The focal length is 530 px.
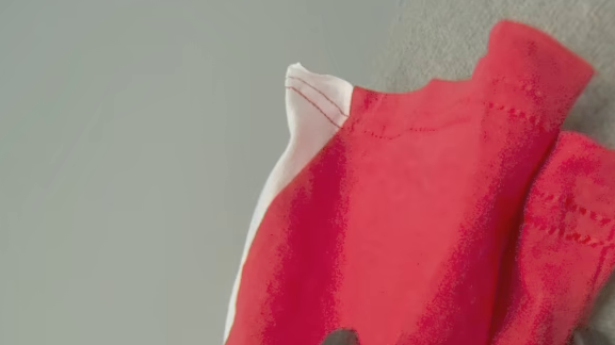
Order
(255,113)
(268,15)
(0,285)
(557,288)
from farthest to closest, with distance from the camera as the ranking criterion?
(0,285) > (255,113) > (268,15) > (557,288)

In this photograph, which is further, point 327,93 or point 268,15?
point 268,15

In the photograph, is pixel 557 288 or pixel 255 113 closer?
pixel 557 288

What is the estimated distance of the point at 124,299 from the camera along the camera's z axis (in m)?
0.850

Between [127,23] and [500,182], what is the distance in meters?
0.545

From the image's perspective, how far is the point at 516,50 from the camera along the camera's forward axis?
105mm

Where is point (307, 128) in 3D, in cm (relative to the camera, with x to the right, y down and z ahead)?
(0.1, -1.5, 20.7)

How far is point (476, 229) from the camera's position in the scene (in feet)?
0.325

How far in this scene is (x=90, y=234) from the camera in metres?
0.764

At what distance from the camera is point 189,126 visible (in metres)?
0.665

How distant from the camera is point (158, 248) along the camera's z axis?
78.5 cm

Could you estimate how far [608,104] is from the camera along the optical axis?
0.330 ft

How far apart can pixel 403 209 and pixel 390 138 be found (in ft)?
0.110

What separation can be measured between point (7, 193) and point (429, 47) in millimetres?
634

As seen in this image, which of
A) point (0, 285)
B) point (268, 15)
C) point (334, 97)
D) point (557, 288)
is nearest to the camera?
point (557, 288)

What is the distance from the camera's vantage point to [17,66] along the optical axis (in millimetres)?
618

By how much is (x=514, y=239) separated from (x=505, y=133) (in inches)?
0.83

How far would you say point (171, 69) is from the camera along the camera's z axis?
62.2 centimetres

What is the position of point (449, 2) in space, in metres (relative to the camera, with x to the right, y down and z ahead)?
(0.052, -0.062, 0.204)

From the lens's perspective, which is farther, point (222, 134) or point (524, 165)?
point (222, 134)

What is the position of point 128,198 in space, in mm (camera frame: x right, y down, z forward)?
(-210, 37, 727)

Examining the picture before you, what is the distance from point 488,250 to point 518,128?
2.5 centimetres

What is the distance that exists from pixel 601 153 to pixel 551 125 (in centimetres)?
1.4
